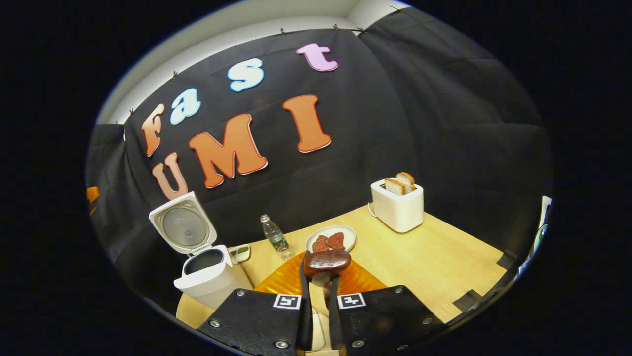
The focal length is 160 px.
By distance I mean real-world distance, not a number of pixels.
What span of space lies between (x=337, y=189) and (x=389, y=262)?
1.517ft

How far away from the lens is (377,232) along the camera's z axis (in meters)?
0.531

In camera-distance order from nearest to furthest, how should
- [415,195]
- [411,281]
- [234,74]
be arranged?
[411,281] → [415,195] → [234,74]

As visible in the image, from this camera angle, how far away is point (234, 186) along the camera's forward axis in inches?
26.52

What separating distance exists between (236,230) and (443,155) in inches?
45.72

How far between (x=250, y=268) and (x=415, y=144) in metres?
1.080

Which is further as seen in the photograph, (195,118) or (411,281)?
(195,118)

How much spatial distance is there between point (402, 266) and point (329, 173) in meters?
0.538

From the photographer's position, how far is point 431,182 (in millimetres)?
720

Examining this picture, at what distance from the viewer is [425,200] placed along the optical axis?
787 millimetres

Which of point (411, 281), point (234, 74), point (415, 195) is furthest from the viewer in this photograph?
point (234, 74)

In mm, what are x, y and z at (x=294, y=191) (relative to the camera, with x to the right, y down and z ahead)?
(-108, 53, 728)

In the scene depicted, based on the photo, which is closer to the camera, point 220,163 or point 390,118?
point 220,163

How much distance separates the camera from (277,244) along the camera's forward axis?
52.2 centimetres

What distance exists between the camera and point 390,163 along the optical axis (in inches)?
30.34

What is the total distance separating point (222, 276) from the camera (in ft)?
0.897

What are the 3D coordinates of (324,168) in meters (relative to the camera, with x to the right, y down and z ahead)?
(0.034, -0.066, 0.726)

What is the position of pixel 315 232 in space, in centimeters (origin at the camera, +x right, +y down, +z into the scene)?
(-0.8, 24.3, 63.0)

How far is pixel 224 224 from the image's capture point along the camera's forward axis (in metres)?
0.694

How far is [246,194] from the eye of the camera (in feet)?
2.276

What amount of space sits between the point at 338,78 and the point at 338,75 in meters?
0.024

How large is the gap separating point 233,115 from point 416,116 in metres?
0.930
